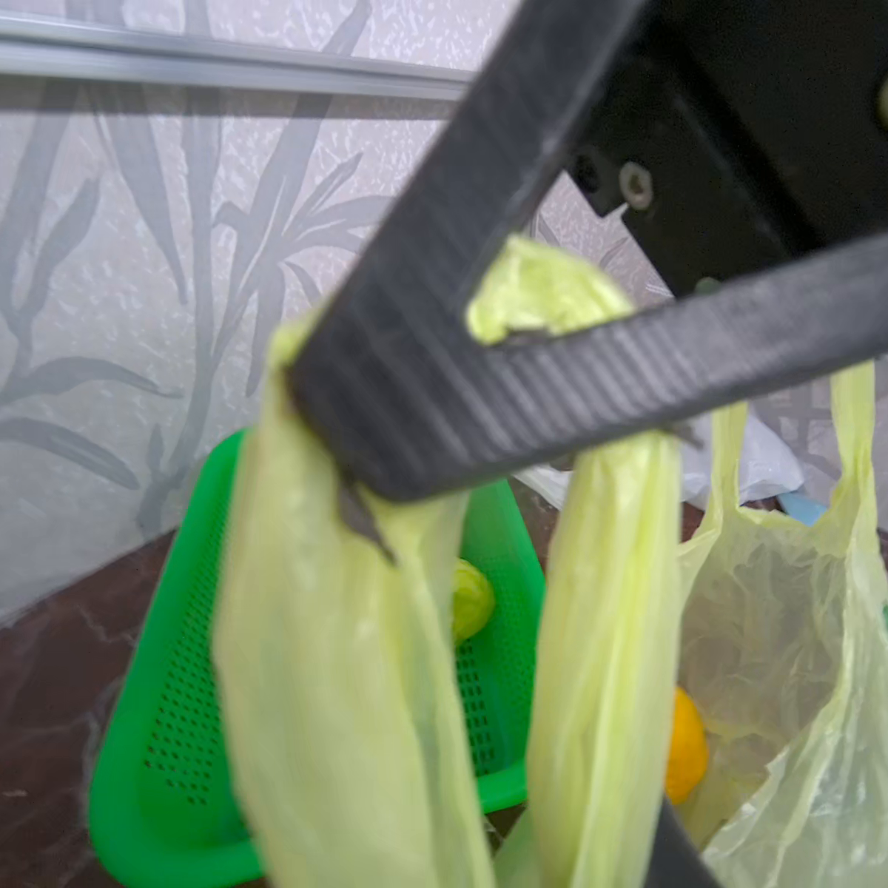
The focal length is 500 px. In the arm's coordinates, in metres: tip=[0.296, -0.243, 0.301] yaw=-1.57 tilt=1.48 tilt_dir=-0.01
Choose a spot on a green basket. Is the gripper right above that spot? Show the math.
Green basket: at (166, 821)
Where the gripper would land: (517, 723)
Offset right in the picture ≈ -0.174 m
Offset up in the picture ≈ 0.071 m, ignoring height (the point only appears below the landing spot because of the viewpoint)
Picture right, in the arm's axes = (cos(yaw), sin(yaw)) = (cos(-1.57), sin(-1.57)) = (0.001, -1.000)
Picture up, in the arm's axes = (-sin(yaw), cos(yaw)) = (1.000, 0.001)
Move = offset right · picture right + offset up · picture up = -0.174 · (0.001, -1.000) + 0.071 · (1.000, 0.001) = (0.071, 0.174) m
New position = tip + move = (0.296, -0.243) + (0.071, 0.174) = (0.367, -0.069) m
Length of the move = √(0.071² + 0.174²) = 0.188 m
Lined up (within 0.02 m)? 0.188 ≥ 0.02, so no
